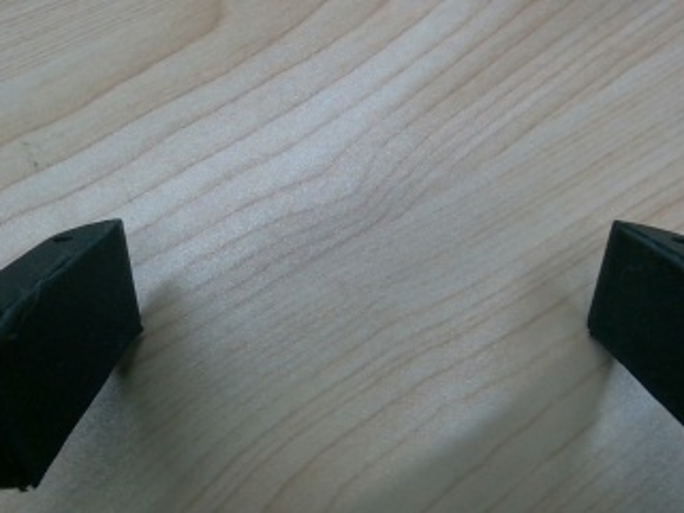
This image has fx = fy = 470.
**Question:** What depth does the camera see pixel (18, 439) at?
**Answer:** 5.5 cm.

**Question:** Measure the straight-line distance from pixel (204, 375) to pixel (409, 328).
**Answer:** 4.3 cm.

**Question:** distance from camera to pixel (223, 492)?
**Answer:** 8.5 cm.

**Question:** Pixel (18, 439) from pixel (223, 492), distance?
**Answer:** 4.0 cm.

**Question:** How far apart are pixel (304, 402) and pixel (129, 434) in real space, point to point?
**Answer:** 3.4 cm.

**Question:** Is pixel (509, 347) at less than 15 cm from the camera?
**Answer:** Yes.

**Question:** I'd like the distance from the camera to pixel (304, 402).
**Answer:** 9.1 cm.

